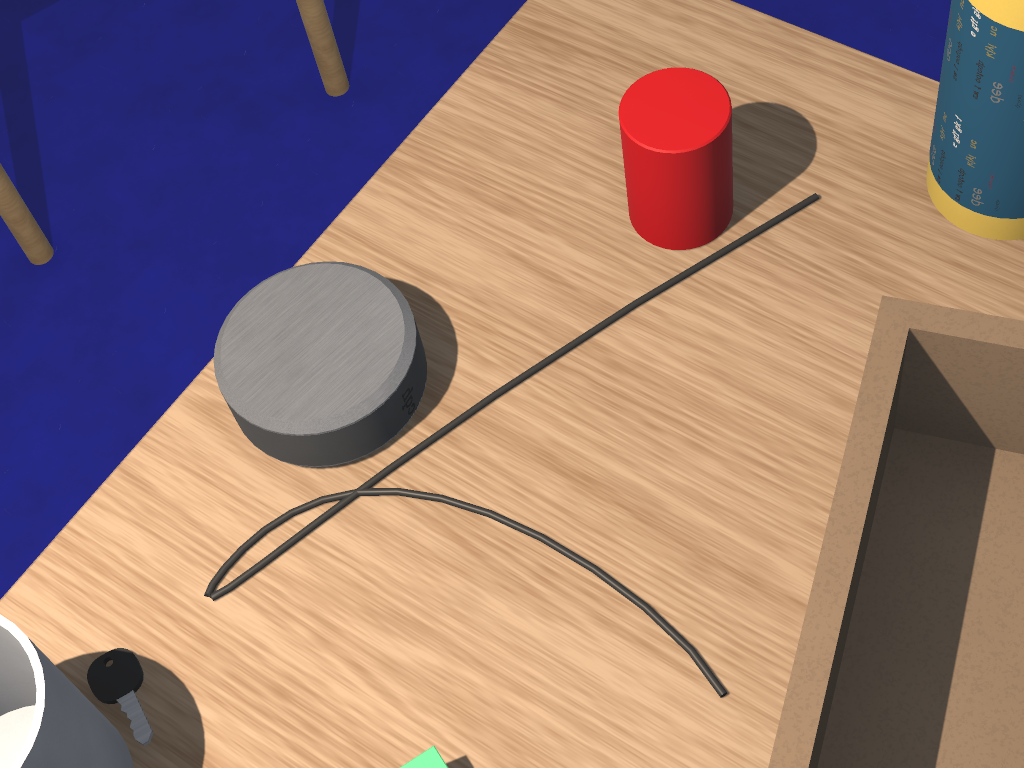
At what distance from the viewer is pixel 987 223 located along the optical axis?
26.60 inches

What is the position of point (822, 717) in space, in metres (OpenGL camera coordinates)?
(0.102, -0.109, -0.525)

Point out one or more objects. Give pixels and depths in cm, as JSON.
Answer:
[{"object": "key", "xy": [121, 688], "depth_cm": 62.0}]

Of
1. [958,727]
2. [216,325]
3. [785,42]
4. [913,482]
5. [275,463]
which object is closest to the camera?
[958,727]

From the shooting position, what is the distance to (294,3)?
1912 millimetres

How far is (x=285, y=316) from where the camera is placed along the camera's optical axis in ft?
2.18

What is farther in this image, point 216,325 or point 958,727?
point 216,325

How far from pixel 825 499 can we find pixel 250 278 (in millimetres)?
1156

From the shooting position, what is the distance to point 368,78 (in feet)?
6.01

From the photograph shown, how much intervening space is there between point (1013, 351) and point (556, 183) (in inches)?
9.36

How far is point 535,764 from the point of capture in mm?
587

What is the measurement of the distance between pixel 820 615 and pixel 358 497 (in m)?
0.21

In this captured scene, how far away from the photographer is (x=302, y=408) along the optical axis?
0.64 metres

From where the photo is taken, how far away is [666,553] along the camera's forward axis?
625 mm

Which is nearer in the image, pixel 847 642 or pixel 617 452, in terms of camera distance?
pixel 847 642

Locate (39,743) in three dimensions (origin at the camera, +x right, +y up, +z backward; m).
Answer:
(-0.153, -0.117, -0.521)

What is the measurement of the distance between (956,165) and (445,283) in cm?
22.2

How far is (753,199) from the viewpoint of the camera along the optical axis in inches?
27.96
